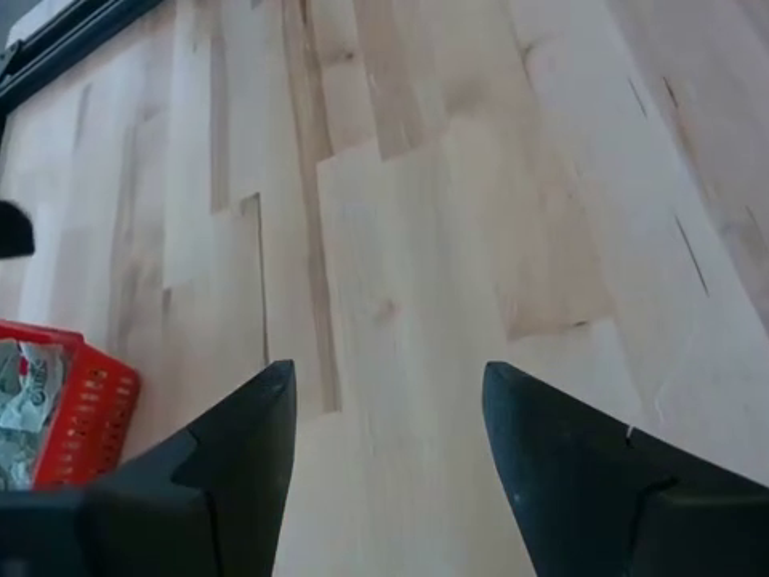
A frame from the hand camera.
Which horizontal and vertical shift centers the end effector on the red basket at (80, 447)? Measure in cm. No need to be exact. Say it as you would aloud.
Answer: left sixteen centimetres; down thirteen centimetres
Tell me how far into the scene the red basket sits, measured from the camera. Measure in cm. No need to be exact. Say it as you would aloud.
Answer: thirty centimetres
